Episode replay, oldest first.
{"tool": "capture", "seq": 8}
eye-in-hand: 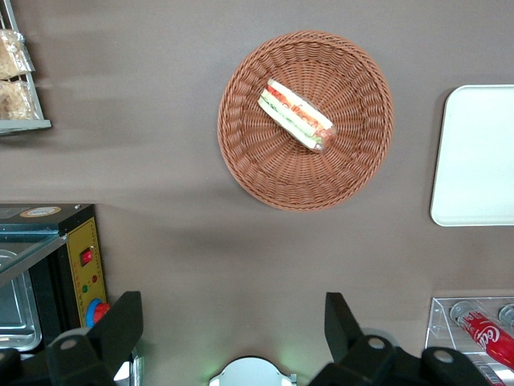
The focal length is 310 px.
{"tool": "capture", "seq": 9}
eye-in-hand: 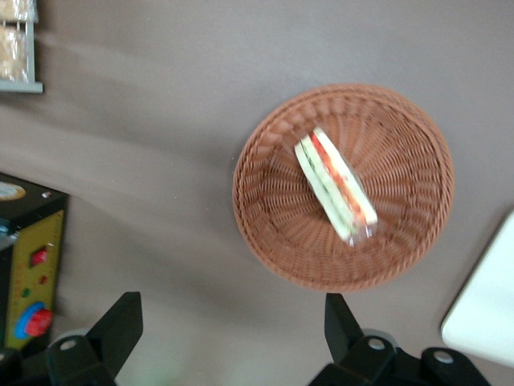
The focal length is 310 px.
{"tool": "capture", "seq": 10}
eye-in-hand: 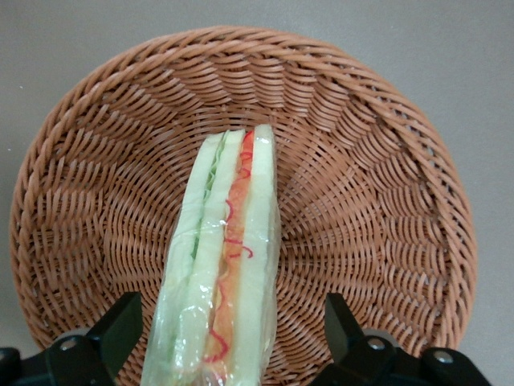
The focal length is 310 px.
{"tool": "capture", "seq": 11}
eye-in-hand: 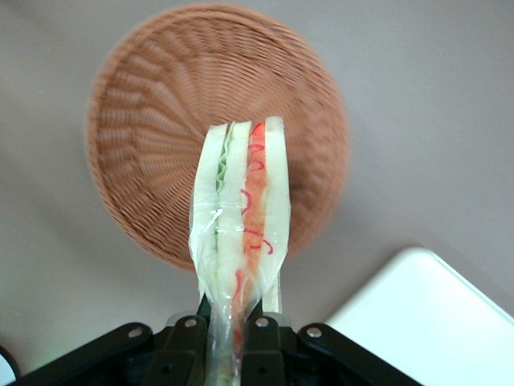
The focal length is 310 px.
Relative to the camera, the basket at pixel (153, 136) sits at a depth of 39 centimeters.
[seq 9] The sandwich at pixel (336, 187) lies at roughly 38 centimeters from the camera.
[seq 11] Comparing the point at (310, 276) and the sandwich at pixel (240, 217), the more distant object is the point at (310, 276).
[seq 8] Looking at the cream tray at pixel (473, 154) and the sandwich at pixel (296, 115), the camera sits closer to the sandwich.
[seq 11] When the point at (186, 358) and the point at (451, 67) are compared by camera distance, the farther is the point at (451, 67).
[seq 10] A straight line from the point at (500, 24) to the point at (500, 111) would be 6 centimeters long.
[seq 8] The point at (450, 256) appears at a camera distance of 64 centimeters.
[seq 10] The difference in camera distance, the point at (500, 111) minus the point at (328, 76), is 4 centimeters.
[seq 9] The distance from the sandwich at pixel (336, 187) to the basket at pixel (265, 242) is 15 centimeters.
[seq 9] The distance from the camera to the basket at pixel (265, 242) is 47 centimeters.
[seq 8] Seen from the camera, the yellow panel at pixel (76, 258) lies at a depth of 54 centimeters.
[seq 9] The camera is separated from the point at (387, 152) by 44 centimeters.
